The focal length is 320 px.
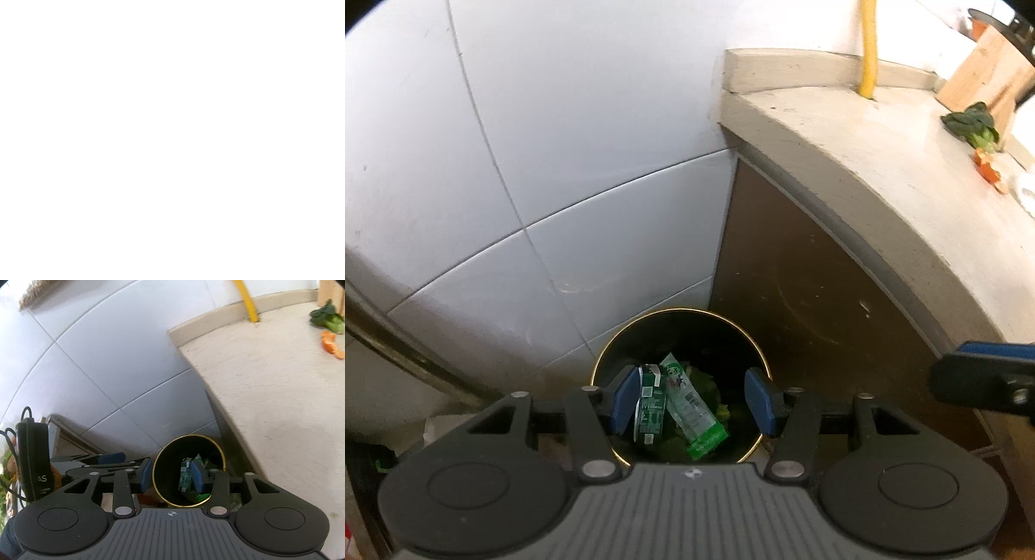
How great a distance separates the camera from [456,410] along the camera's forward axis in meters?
0.346

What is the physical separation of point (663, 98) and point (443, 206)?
7.68 inches

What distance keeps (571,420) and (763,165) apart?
0.286 metres

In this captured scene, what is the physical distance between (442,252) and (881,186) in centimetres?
34.0

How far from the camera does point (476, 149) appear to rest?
6.56 inches

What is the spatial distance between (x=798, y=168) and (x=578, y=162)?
0.176 m

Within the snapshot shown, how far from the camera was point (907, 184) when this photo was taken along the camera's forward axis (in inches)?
7.53

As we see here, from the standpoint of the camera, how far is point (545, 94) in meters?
0.170

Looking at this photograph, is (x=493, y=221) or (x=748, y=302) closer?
(x=493, y=221)

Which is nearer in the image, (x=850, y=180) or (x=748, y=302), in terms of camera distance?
(x=850, y=180)

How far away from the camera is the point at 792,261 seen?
1.083 feet

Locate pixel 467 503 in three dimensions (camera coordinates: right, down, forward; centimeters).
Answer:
(-4.1, 3.8, 3.9)

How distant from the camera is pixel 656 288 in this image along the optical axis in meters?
0.453

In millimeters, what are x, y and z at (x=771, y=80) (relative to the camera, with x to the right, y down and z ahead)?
(75, -207, 246)

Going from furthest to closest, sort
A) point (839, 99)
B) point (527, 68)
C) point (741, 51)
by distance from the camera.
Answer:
point (839, 99)
point (741, 51)
point (527, 68)

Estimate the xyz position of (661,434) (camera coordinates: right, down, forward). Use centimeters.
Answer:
(-5.0, 21.6, 47.5)

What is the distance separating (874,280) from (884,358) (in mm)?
85

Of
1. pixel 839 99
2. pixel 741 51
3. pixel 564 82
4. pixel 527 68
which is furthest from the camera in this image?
pixel 839 99

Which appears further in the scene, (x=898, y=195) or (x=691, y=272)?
(x=691, y=272)

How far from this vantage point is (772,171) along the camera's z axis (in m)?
0.283

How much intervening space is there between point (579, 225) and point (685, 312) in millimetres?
199

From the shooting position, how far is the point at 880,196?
17.8cm

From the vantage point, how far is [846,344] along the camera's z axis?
12.23 inches
